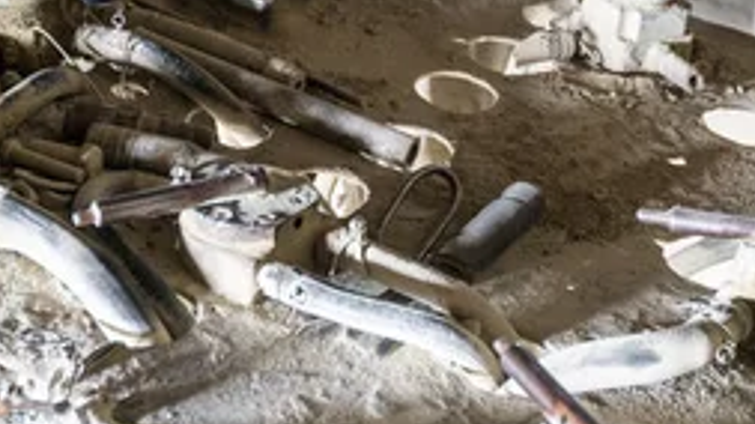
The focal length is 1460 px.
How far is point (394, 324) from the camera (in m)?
0.784
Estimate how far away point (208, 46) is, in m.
1.122
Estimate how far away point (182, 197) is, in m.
0.841
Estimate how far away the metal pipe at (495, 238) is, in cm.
94.9
